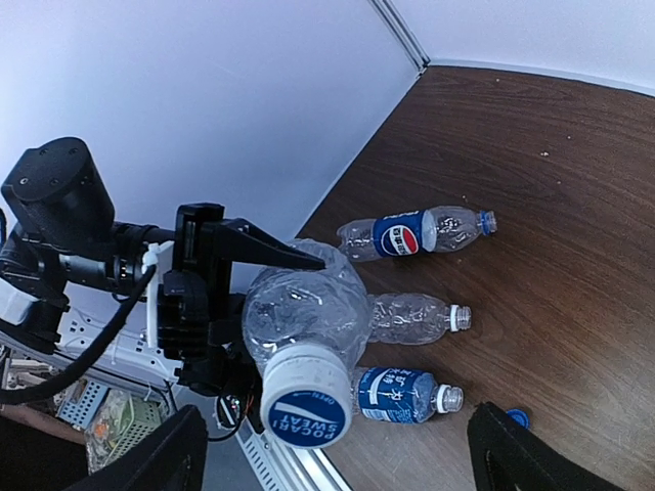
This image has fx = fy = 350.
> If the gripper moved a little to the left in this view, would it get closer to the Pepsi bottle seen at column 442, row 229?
no
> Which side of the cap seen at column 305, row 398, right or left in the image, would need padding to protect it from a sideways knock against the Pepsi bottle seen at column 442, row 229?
right
